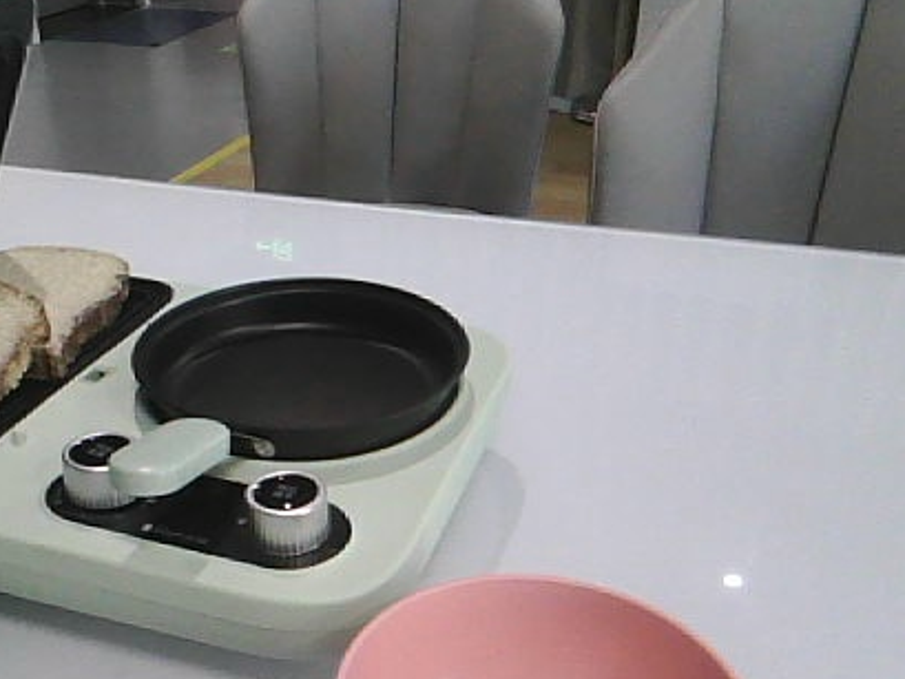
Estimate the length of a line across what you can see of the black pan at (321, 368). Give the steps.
Real span ≈ 15.7 cm
Edge pixels: (133, 369), (461, 369)
Span in the image = 461 − 133 = 328 px
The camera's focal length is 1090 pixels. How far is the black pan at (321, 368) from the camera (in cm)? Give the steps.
Distance = focal length × real span / span in the image = 1090 × 15.7 / 328 = 52.2 cm
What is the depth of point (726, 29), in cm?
118.9
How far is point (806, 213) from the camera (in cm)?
123.3
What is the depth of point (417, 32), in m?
1.706
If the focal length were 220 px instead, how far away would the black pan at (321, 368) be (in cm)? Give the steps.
Distance = focal length × real span / span in the image = 220 × 15.7 / 328 = 10.5 cm
